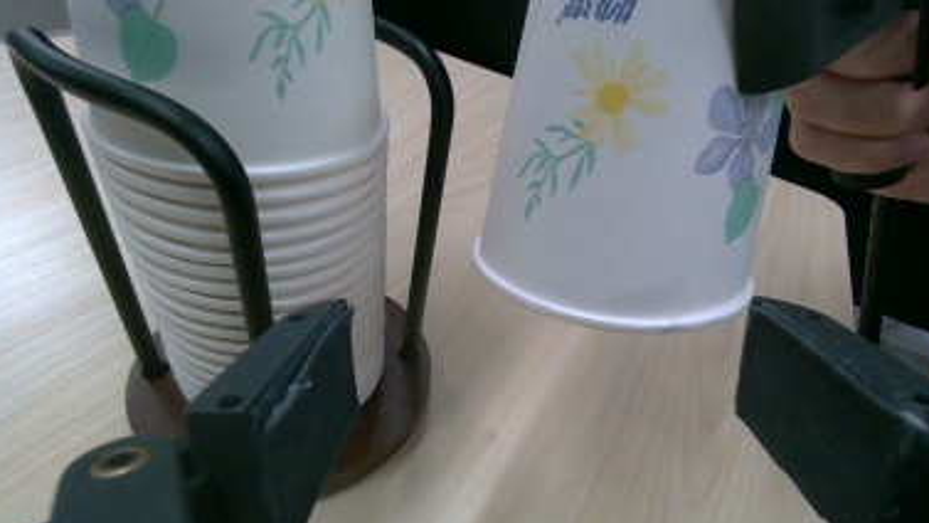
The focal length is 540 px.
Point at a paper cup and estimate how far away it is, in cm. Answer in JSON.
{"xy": [612, 245], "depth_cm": 10.8}
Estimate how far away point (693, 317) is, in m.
0.115
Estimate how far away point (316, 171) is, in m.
0.124
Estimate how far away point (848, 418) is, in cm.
7.0
